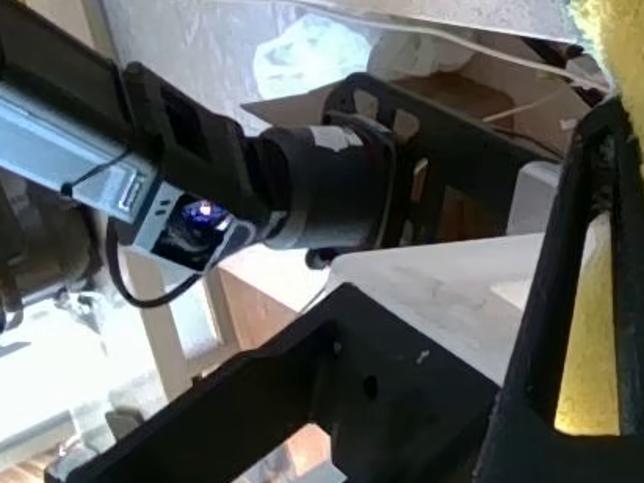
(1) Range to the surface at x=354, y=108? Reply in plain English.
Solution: Looking through the camera, the surface at x=354, y=108 is about 78.4cm away.
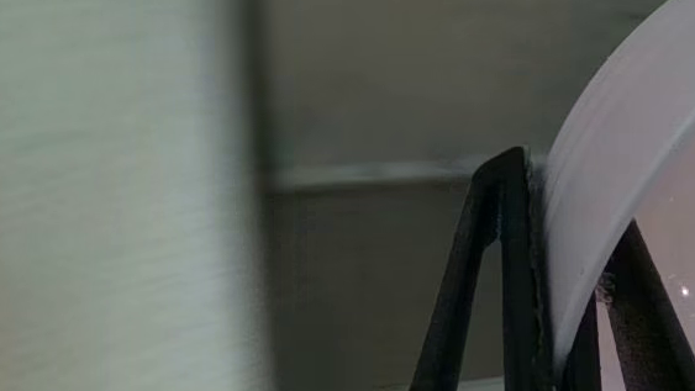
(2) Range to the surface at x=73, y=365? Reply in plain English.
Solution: Looking through the camera, the surface at x=73, y=365 is about 29.8cm away.
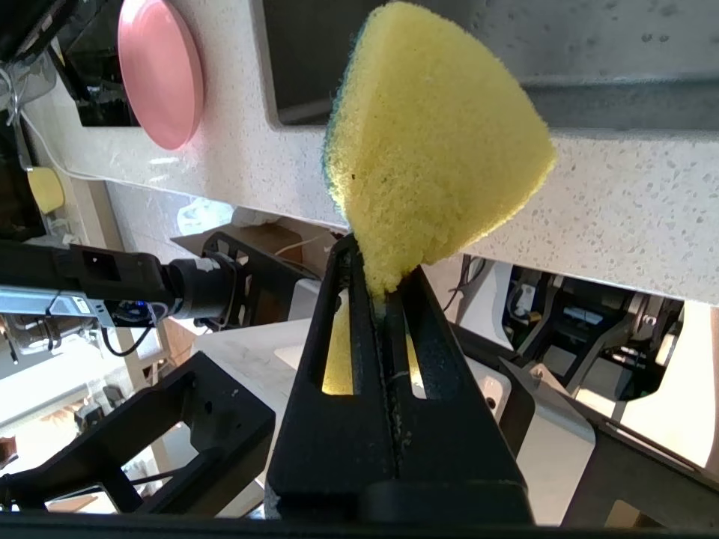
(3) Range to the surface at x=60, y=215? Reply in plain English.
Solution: Looking through the camera, the surface at x=60, y=215 is about 123.7cm away.
